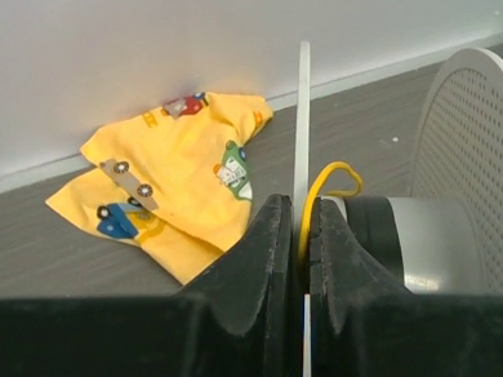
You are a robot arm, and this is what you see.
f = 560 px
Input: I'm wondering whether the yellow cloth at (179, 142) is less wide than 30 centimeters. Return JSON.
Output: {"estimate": true}
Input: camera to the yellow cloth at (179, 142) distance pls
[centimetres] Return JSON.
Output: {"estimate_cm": 68}
